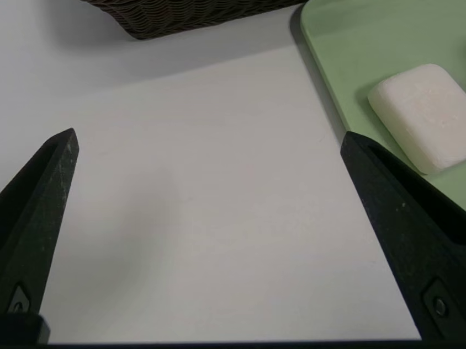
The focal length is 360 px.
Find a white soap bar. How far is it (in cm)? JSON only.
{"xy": [438, 124], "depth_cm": 27.5}
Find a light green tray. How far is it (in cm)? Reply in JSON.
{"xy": [447, 16], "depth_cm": 34.6}
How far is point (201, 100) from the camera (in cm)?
34.0
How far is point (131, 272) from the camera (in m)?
0.285
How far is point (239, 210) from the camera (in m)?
0.295
